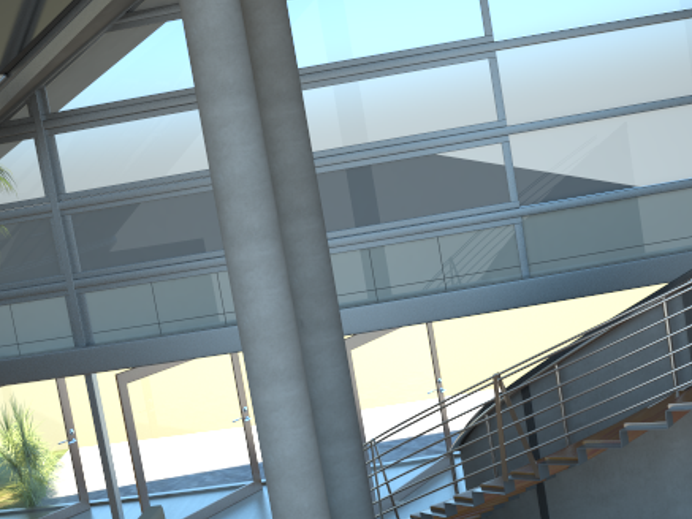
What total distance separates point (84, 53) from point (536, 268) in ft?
17.8

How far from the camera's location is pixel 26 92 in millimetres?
15470

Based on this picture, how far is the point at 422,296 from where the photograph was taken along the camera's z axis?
49.1 ft

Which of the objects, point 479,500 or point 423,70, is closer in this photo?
point 479,500

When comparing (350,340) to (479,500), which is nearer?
(479,500)

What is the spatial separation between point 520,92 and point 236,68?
6.69m

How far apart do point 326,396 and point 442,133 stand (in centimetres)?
462

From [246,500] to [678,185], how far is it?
20.6 feet

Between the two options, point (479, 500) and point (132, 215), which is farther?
point (132, 215)

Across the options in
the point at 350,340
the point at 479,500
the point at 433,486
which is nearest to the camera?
the point at 479,500

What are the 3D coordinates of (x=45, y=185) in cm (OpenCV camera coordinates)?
(-333, -81, 1568)

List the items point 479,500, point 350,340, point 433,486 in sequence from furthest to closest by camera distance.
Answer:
1. point 433,486
2. point 350,340
3. point 479,500

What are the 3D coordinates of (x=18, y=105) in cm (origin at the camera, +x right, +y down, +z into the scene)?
(-359, -169, 1556)

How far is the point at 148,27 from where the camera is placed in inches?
602

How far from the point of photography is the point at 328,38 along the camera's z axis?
15.1m

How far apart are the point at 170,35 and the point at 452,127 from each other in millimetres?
3186

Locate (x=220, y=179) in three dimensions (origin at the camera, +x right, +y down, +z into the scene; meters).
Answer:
(-0.79, -0.50, 8.94)

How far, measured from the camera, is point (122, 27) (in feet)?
50.3

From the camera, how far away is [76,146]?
51.1 ft

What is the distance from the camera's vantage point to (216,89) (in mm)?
8861

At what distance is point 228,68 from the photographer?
8.85 m

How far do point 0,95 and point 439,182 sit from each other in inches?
183

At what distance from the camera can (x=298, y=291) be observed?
11.3 m
